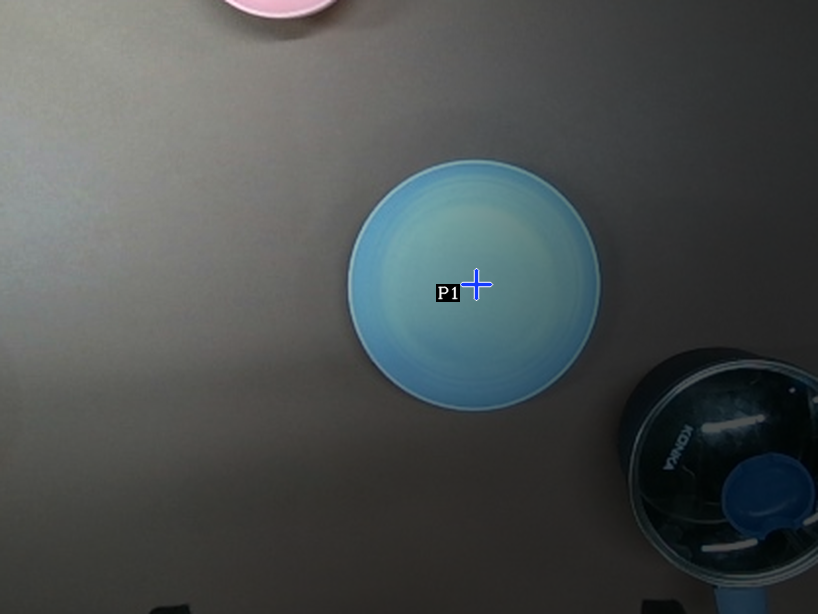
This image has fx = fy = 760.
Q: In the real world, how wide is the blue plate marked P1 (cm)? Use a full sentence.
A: The width across the blue plate marked P1 works out to 20.3 cm.
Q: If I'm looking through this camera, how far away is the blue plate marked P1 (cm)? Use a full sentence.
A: From where the picture was taken, the blue plate marked P1 is about 62.4 cm away.
